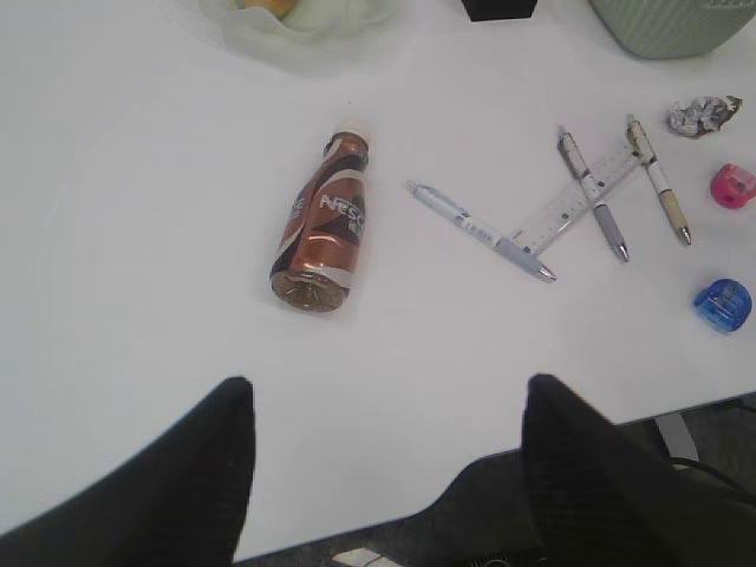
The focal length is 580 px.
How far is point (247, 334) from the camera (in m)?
0.427
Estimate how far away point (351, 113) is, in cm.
54.0
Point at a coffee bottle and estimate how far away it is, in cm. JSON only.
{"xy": [319, 248], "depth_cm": 40.3}
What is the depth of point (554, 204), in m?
0.517
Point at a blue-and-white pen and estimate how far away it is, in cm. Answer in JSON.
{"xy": [431, 197], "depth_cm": 49.7}
